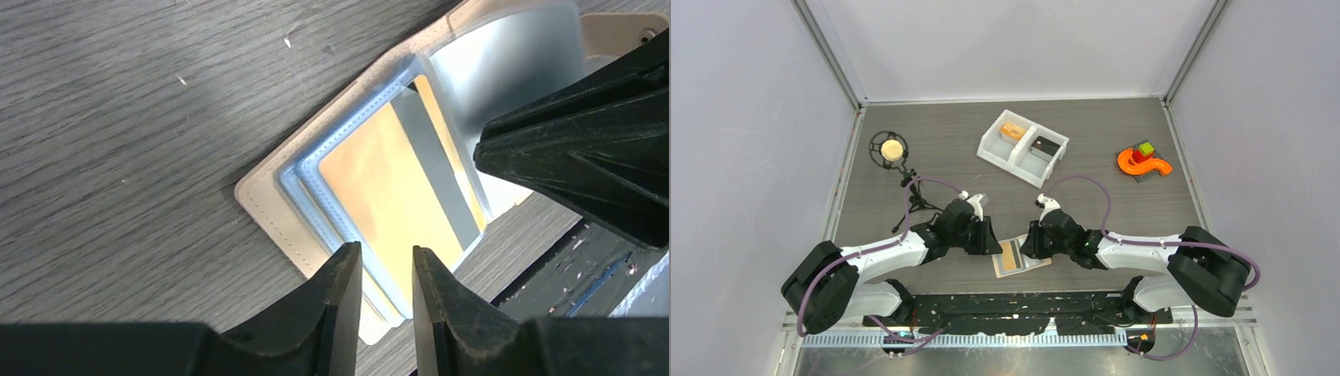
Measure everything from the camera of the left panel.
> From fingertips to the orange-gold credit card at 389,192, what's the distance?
Roughly 29 mm
